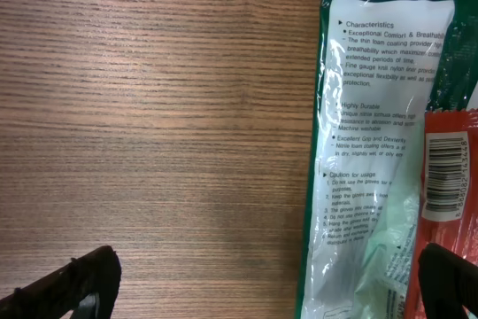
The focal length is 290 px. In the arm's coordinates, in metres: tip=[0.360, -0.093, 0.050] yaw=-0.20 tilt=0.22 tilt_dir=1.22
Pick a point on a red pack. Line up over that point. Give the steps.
Red pack: pixel (460, 151)
Where the gripper would land: (264, 196)
Offset right in the picture ≈ 0.066 m
Offset up in the picture ≈ 0.037 m
Picture right, in the arm's axes = (cos(yaw), sin(yaw)) = (cos(-0.20), sin(-0.20)) = (0.980, -0.199)
Picture up, in the arm's axes = (-sin(yaw), cos(yaw)) = (0.199, 0.980)
Move = offset right × picture right + offset up × picture up = 0.066 × (0.980, -0.199) + 0.037 × (0.199, 0.980) = (0.072, 0.023) m
Goal = tip + move = (0.360, -0.093) + (0.072, 0.023) = (0.432, -0.070) m
Distance to move = √(0.072² + 0.023²) = 0.076 m
Lined up already (within 0.02 m)? 0.076 ≥ 0.02, so no
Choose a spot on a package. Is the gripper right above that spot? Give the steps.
Package: pixel (381, 35)
Where the gripper would land: (264, 196)
Offset right in the picture ≈ 0.049 m
Offset up in the picture ≈ 0.079 m
Picture right, in the arm's axes = (cos(yaw), sin(yaw)) = (cos(-0.20), sin(-0.20)) = (0.980, -0.199)
Picture up, in the arm's axes = (-sin(yaw), cos(yaw)) = (0.199, 0.980)
Move = offset right × picture right + offset up × picture up = 0.049 × (0.980, -0.199) + 0.079 × (0.199, 0.980) = (0.064, 0.068) m
Goal = tip + move = (0.360, -0.093) + (0.064, 0.068) = (0.424, -0.025) m
Distance to move = √(0.064² + 0.068²) = 0.093 m
Lined up (within 0.02 m)? 0.093 ≥ 0.02, so no
